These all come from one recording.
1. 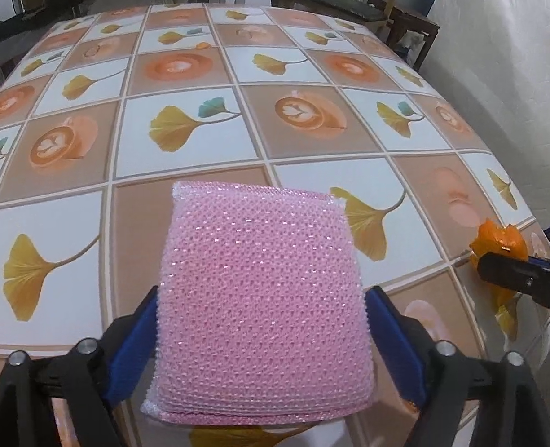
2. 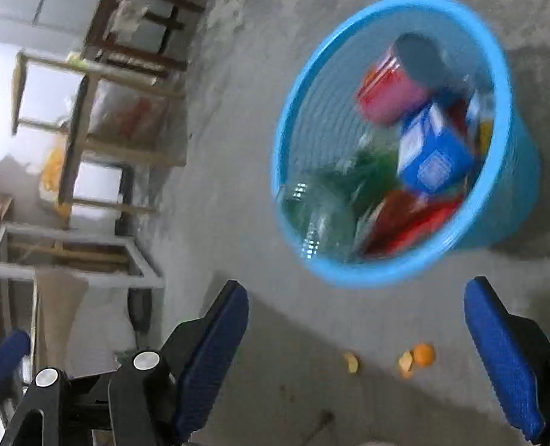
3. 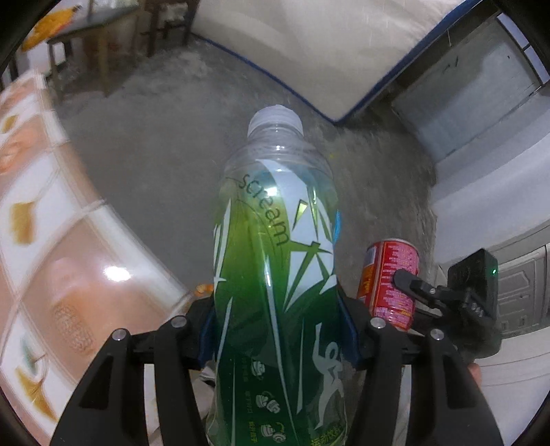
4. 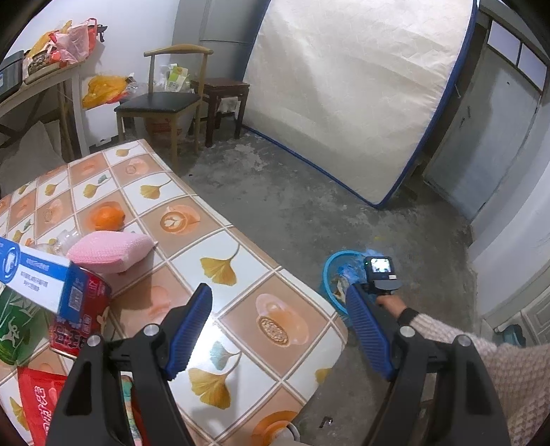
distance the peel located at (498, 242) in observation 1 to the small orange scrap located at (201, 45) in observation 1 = 340 mm
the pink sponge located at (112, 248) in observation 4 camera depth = 176 mm
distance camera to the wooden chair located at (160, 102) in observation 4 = 881 mm
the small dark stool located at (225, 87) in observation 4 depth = 1145 mm
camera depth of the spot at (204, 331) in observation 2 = 89 mm
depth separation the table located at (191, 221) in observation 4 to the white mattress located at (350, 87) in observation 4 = 789 mm
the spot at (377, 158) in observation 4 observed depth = 1191 mm
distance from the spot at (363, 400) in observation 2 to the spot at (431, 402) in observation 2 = 121 mm
